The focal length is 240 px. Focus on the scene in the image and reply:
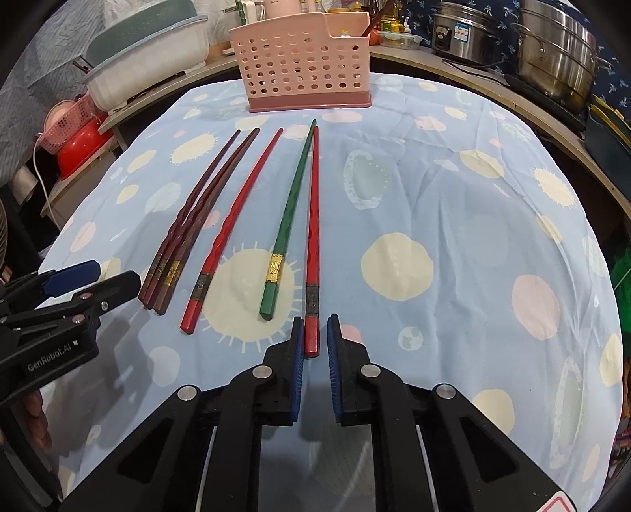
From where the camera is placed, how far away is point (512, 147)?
0.207 m

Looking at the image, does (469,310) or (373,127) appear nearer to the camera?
(469,310)

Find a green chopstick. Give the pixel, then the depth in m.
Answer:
(290, 209), 0.175 m

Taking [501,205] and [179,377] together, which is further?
[501,205]

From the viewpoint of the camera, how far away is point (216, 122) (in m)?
0.301

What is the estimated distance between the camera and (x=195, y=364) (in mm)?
117

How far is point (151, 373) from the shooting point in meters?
0.113

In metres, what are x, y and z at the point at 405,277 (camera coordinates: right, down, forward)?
(0.052, 0.007, 0.137)

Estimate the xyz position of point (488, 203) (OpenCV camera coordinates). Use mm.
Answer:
(139, -50, 158)

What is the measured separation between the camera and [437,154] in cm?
20.0

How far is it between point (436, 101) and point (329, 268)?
1.110ft

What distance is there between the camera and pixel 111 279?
110 mm

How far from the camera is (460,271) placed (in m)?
0.135

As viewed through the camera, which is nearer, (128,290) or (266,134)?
(128,290)

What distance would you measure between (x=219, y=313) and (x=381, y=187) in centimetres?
14.7

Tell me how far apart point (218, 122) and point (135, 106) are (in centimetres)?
35.8

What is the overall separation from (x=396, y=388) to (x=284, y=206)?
0.490 feet

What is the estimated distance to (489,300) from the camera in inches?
4.79
